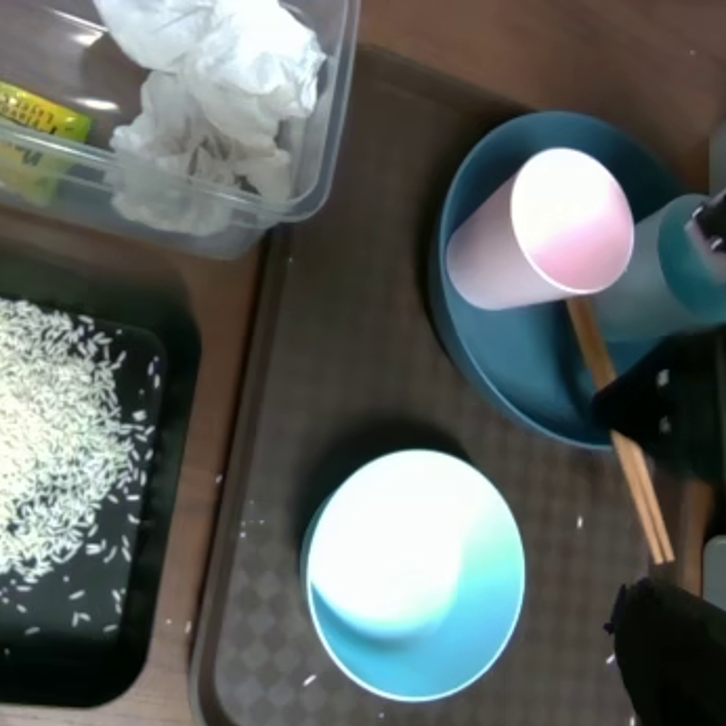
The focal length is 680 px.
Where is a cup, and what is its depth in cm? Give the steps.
Location: (538, 250)
Endpoints: (484, 307), (613, 178)
Apparent size = √((613 − 484)² + (307 − 178)²) = 182 px
True size ≈ 9.3 cm
Distance = focal length × true size ÷ apparent size = 680 × 9.3 ÷ 182 = 34.7 cm
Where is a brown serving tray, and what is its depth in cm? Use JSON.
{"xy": [357, 395], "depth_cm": 38.6}
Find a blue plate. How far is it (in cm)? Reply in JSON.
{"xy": [510, 347], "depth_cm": 41.9}
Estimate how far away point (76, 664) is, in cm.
31.9
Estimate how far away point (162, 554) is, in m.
0.33
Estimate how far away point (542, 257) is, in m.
0.36
